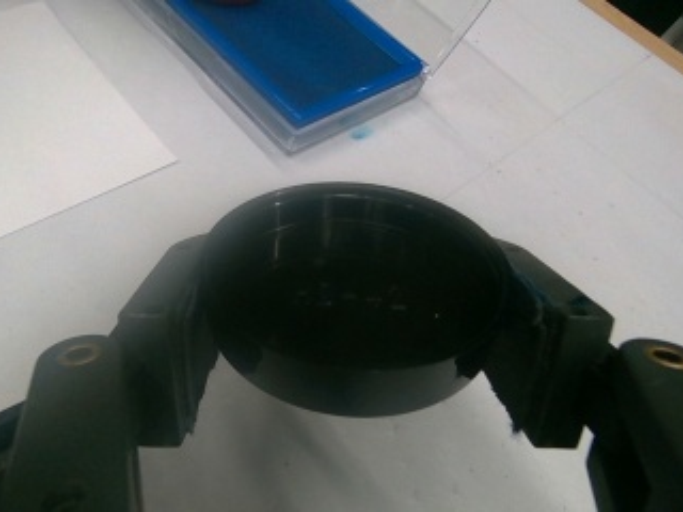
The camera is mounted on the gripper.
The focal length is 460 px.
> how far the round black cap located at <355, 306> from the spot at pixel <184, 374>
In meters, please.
0.044 m
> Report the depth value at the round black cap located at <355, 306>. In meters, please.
0.106 m
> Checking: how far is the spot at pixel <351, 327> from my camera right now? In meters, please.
0.101 m
